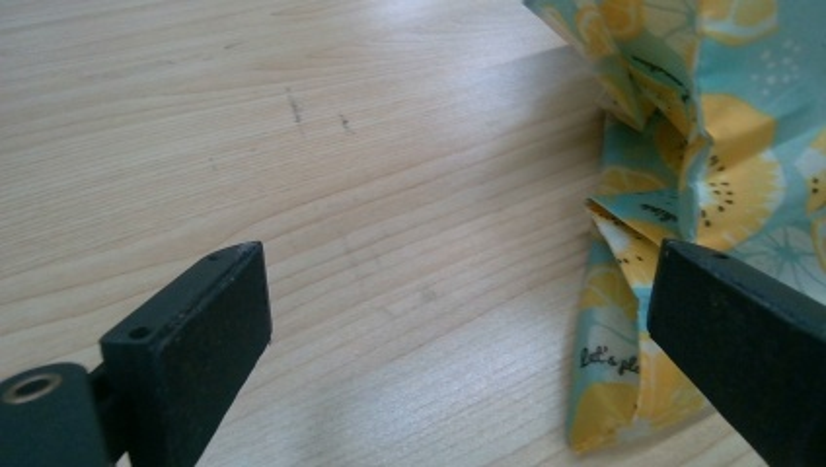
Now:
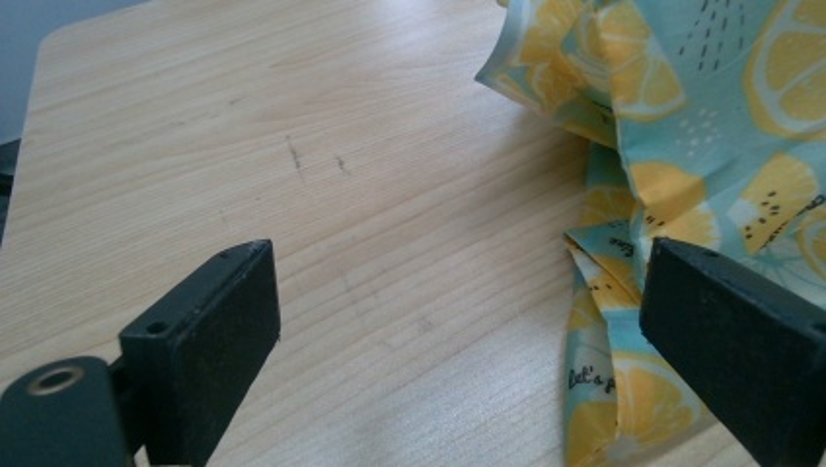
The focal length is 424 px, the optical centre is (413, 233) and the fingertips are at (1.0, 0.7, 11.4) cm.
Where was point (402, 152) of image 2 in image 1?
[410, 117]
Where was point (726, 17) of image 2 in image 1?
out of view
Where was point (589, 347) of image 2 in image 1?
[604, 327]
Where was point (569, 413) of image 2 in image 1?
[579, 392]
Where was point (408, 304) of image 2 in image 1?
[411, 272]
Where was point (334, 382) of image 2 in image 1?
[329, 346]
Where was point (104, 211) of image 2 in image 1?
[78, 146]
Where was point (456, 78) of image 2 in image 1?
[470, 49]
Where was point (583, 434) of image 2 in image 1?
[594, 415]
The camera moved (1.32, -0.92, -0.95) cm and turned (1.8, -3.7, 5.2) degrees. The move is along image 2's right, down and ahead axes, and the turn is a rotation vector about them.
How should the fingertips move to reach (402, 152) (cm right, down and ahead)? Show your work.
In image 1: (410, 117)
Lens distortion: small
Without the rotation = (410, 117) rotated by (-1.8, 3.7, -5.2) degrees = (427, 131)
Parallax in x = 427 - 402 = 25 px
Pixels from centre = 427 - 413 = 14 px
Depth = (focal length * move right - pixels from centre * move ahead) / parallax = (424 * 1.32 - 14 * (-0.95)) / 25 = (559.68 - (-13.3)) / 25 = 572.98 / 25 = 22.9 cm
Right of the camera = (x - centre x) * depth / focal length = (402 - 413) * 22.9 / 424 = -0.6 cm
Down from the camera = (y - centre y) * depth / focal length = (152 - 233) * 22.9 / 424 = -4.4 cm
From the fingertips = (right, down, depth) - fingertips = (-0.6, -4.4, 22.9) - (1.0, 0.7, 11.4) = (-1.6, -5.1, 11.5) cm
If I closed now, would that point be between the fingertips? no
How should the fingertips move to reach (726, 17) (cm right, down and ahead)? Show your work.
In image 1: out of view, so can't triangulate
Depth by eye: about 12.7 cm
Right of the camera: about 9.5 cm
Down from the camera: about -6.6 cm
From the fingertips = (right, down, depth) - fingertips = (9.5, -6.6, 12.7) - (1.0, 0.7, 11.4) = (8.5, -7.3, 1.3) cm
If I closed now, would that point be between the fingertips? no
